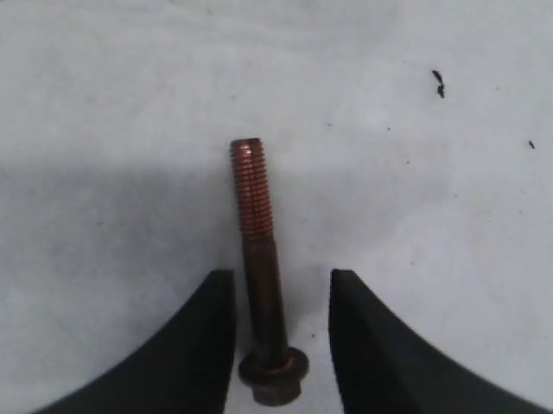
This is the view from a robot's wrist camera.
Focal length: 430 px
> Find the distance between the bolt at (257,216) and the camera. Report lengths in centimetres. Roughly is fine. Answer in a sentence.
In camera coordinates, the bolt at (257,216) has a depth of 12 centimetres.
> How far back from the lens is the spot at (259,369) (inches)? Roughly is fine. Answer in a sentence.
Seen from the camera, the spot at (259,369) lies at a depth of 5 inches.
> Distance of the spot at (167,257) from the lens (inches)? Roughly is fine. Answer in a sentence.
The camera sees the spot at (167,257) at a depth of 5 inches.
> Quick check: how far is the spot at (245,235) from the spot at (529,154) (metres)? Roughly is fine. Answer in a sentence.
The distance separating the spot at (245,235) and the spot at (529,154) is roughly 0.13 metres.
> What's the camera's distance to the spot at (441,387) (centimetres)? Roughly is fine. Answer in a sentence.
The distance between the lens and the spot at (441,387) is 6 centimetres.
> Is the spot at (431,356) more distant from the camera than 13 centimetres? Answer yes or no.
No
